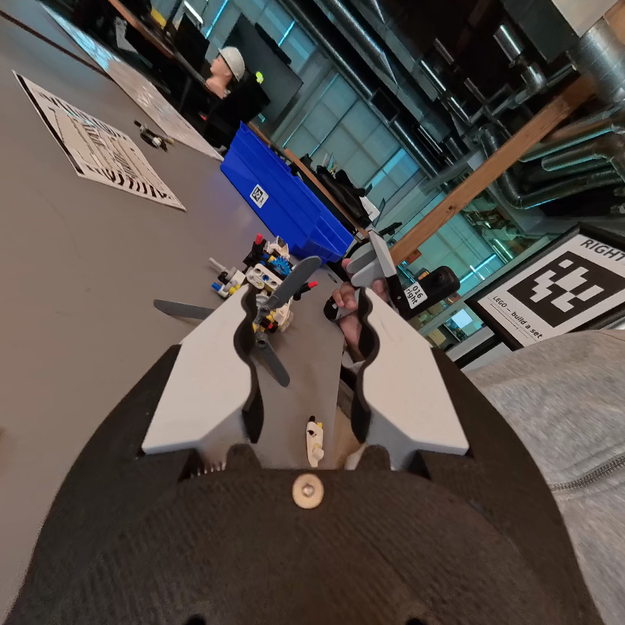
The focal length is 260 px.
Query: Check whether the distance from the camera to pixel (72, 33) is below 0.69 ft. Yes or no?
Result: no
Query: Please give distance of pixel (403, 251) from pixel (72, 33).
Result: 9.0 ft
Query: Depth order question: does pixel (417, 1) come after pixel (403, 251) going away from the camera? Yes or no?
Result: yes
